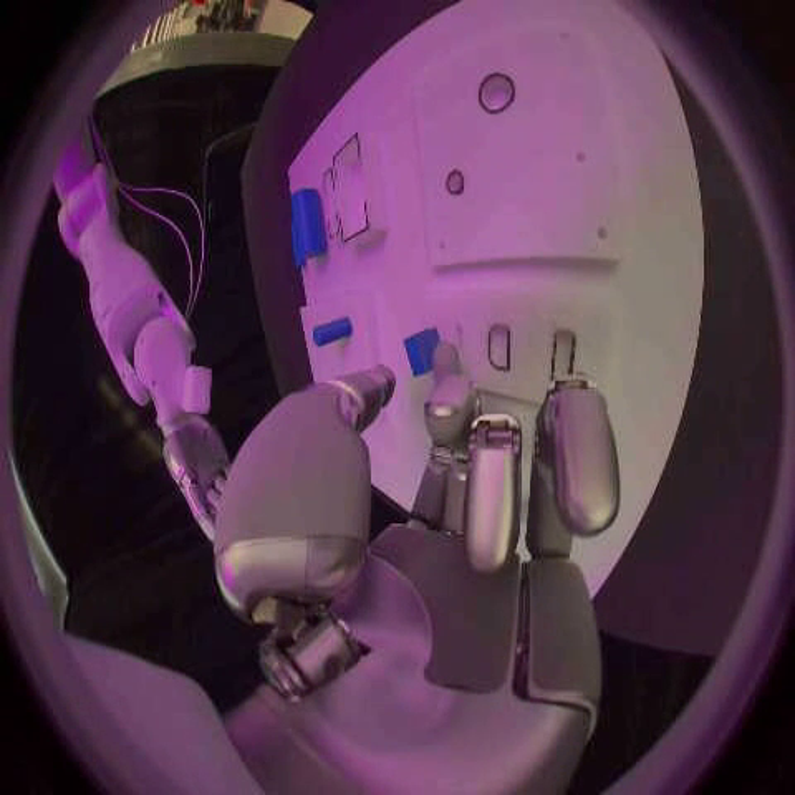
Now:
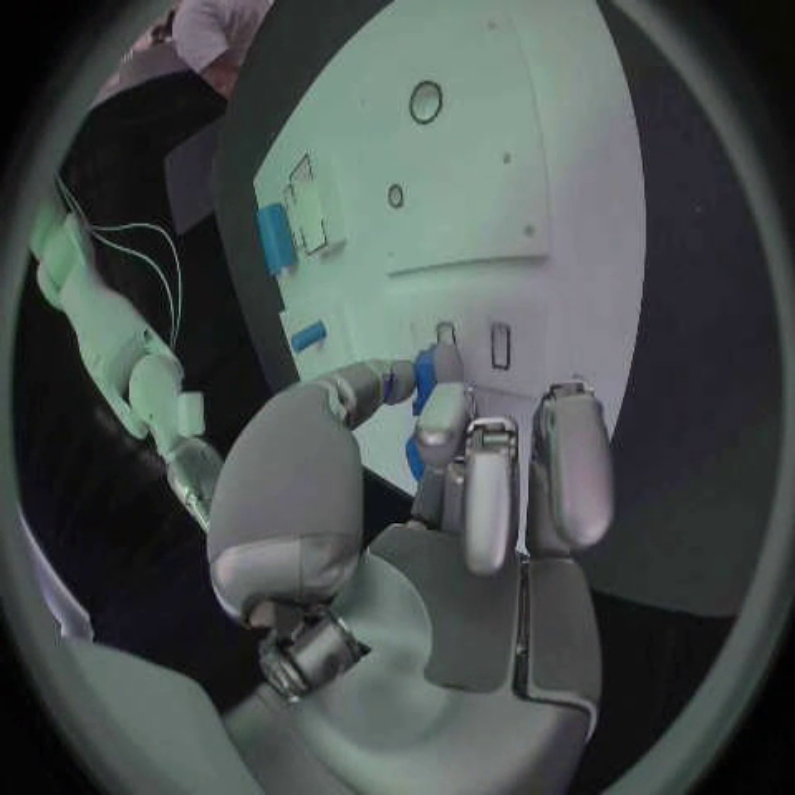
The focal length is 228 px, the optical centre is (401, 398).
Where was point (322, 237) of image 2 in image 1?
[363, 222]
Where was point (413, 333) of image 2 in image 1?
[459, 335]
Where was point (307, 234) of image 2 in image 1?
[344, 219]
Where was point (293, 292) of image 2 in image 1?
[319, 284]
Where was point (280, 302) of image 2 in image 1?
[302, 295]
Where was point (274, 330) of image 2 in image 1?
[291, 325]
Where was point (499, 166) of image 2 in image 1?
[572, 164]
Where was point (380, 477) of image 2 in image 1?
[391, 497]
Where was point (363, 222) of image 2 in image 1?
[412, 210]
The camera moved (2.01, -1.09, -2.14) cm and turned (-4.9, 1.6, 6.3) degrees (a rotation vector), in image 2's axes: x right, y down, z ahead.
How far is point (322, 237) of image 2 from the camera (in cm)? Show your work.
Match in image 1: (363, 222)
Lens distortion: too large to triangulate
Depth ~ 16.1 cm
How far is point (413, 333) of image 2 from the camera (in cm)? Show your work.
Match in image 1: (459, 335)
Lens distortion: too large to triangulate
Depth ~ 16.3 cm
